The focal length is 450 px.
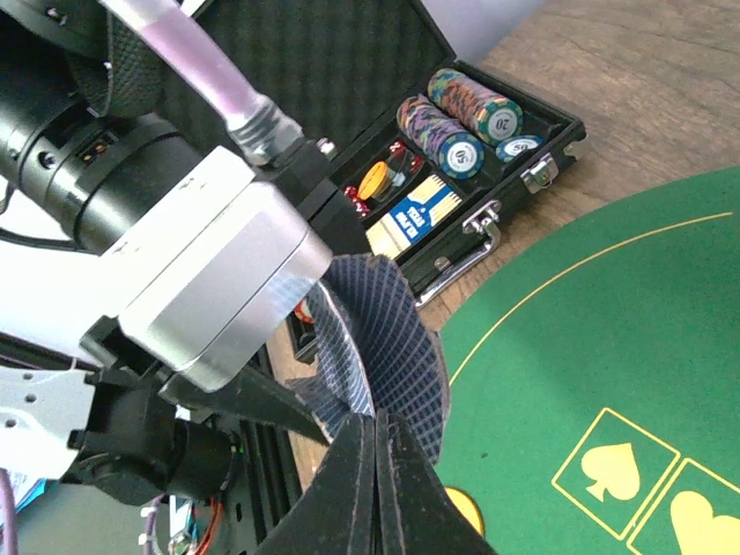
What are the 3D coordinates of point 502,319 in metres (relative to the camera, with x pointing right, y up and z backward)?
(0.100, -0.032, -0.336)

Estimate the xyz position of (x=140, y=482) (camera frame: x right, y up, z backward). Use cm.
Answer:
(-16.9, -15.3, -33.2)

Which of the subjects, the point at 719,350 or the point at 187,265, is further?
the point at 719,350

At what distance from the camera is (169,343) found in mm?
88

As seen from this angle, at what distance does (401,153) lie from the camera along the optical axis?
1.556ft

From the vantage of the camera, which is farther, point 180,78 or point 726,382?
point 180,78

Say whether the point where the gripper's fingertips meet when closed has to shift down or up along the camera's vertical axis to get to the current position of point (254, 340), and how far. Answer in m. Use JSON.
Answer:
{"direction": "up", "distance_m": 0.021}

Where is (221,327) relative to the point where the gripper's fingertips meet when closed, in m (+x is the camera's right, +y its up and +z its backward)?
(-0.032, 0.024, 0.002)

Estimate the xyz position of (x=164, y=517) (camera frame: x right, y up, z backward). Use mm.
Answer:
(-203, -240, -447)

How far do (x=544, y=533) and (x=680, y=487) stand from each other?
75 mm

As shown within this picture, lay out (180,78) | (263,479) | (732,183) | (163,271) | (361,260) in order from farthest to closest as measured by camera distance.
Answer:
(180,78)
(263,479)
(732,183)
(361,260)
(163,271)

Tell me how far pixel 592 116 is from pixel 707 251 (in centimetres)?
16.3

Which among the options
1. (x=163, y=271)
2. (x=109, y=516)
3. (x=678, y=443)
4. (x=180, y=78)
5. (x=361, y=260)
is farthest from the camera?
(x=109, y=516)

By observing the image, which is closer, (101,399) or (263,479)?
(101,399)

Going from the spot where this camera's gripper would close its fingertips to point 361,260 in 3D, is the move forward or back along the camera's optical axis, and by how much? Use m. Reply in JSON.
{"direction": "forward", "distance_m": 0.041}

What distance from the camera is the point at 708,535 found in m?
0.214

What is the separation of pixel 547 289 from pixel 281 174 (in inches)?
10.73

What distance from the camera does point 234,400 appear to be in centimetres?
15.1

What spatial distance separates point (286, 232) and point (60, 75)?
118 millimetres

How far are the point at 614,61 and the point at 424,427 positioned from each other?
15.91 inches

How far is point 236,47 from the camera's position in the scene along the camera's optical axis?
1.506 feet

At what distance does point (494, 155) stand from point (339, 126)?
0.654 feet

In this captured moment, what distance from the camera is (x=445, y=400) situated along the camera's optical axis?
0.146 meters

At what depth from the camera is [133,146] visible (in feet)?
0.501

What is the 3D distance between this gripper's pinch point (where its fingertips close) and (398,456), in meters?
0.024

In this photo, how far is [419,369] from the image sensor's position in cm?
14.1

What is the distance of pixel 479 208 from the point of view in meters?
0.351
